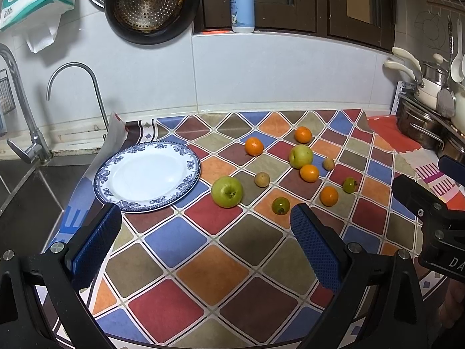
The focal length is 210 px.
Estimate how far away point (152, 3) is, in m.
0.36
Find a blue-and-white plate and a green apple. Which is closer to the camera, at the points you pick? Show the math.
Blue-and-white plate: pixel (147, 176), depth ~ 39.6 cm
Green apple: pixel (227, 189), depth ~ 30.1 cm
Depths: 30.1 < 39.6
Closer to the camera: green apple
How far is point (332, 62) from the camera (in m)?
0.47
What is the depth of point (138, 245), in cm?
26.3
